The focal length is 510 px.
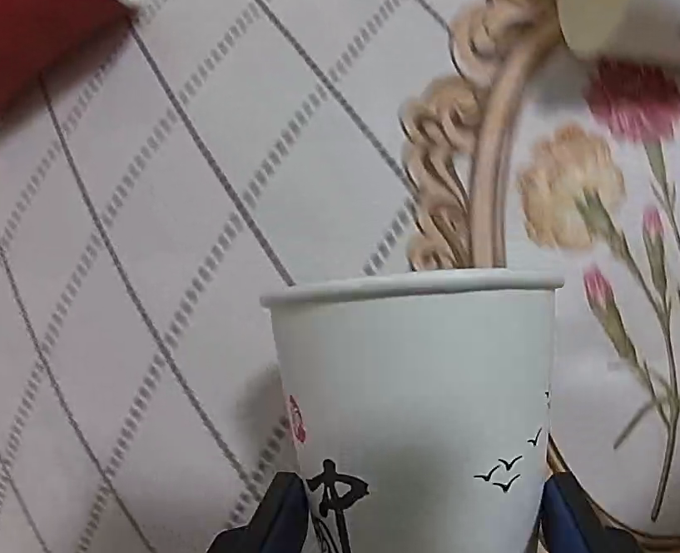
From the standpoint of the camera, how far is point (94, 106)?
22.9 centimetres

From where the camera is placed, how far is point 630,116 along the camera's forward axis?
189mm

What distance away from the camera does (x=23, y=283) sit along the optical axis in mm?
218

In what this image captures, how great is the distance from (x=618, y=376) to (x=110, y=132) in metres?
0.249

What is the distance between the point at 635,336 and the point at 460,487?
0.129 metres

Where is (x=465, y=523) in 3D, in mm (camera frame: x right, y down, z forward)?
(23, 46, 85)

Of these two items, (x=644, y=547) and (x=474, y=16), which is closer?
(x=644, y=547)

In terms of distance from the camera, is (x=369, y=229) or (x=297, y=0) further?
(x=297, y=0)

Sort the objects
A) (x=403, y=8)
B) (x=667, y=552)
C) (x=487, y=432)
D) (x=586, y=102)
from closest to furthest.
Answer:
1. (x=487, y=432)
2. (x=667, y=552)
3. (x=586, y=102)
4. (x=403, y=8)

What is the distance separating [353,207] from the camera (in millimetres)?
198

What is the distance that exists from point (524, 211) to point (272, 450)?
134mm

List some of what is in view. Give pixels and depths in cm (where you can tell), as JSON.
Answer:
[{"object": "white paper cup", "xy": [420, 450], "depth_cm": 8.4}, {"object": "red cup", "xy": [28, 17]}]

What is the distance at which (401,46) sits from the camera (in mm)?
209

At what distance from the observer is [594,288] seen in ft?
0.586

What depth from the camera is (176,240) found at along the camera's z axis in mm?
207

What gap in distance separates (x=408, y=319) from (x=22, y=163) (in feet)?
0.808

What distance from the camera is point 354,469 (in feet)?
0.289

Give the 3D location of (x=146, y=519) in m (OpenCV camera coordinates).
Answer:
(-0.086, 0.098, 0.189)
